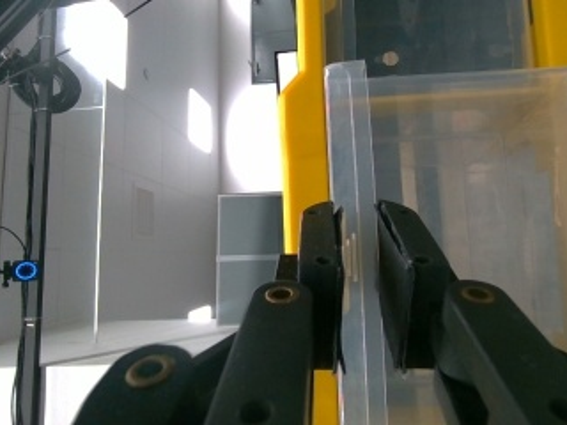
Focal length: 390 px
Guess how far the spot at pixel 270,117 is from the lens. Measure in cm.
392.3cm
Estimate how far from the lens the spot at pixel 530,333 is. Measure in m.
0.058m
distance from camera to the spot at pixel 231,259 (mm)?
2096mm
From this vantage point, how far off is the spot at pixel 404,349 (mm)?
80mm
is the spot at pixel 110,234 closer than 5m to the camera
yes
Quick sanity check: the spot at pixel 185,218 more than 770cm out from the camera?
no
